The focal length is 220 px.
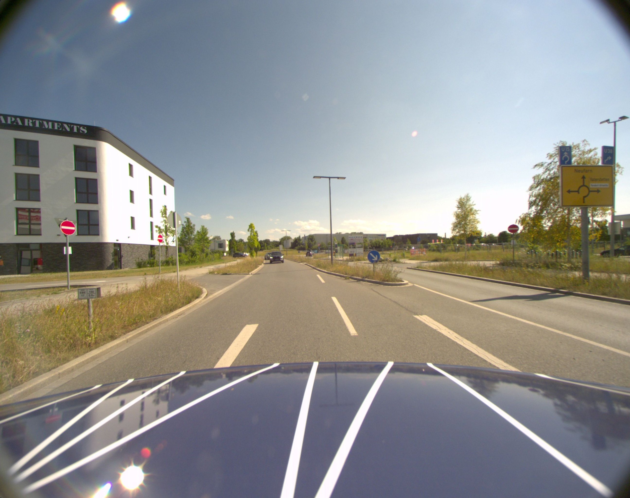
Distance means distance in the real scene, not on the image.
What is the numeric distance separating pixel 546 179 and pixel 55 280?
112 feet

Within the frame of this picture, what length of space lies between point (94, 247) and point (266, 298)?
25221 millimetres

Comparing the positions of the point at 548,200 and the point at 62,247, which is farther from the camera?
the point at 62,247

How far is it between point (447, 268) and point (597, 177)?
6.81m

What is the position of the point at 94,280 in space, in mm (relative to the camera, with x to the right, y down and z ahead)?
(-14031, 1846, 13984)

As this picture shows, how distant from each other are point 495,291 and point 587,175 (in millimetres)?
4761

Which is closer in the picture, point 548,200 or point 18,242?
point 548,200

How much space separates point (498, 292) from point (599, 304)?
2229 mm

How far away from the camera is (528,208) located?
14308mm

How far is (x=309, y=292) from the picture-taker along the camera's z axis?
8.38 meters

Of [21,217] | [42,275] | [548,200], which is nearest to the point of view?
[548,200]

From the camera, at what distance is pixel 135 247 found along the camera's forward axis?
2709 centimetres

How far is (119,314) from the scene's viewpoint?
5.08 meters

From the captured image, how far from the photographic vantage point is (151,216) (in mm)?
31164

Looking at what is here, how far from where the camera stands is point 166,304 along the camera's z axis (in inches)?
237

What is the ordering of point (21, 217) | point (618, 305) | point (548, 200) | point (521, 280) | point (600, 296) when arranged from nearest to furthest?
point (618, 305) → point (600, 296) → point (521, 280) → point (548, 200) → point (21, 217)

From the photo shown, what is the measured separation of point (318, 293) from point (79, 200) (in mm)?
28218

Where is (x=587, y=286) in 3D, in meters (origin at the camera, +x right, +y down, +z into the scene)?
(7.93, 1.02, 6.47)

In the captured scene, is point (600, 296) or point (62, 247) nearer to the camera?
point (600, 296)

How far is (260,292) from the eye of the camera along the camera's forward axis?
880cm

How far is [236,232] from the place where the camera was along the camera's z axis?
61733 millimetres

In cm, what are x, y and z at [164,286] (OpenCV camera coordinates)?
(-620, 142, 907)

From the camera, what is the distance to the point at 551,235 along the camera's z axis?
13.6 m
